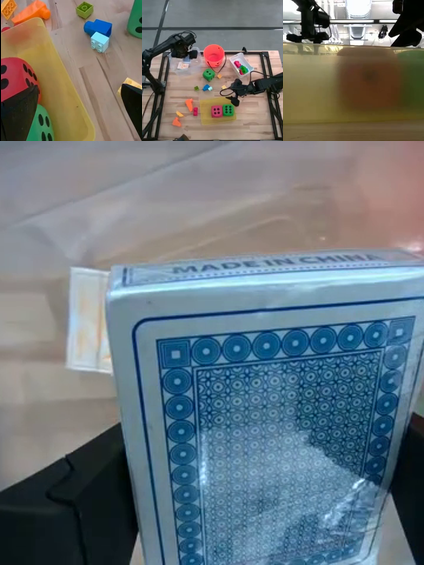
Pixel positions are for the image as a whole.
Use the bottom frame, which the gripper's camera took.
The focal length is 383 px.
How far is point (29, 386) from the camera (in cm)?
27.8
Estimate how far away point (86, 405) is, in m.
0.28
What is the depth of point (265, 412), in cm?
7.5
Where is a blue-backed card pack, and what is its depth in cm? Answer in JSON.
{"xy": [277, 412], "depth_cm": 7.5}
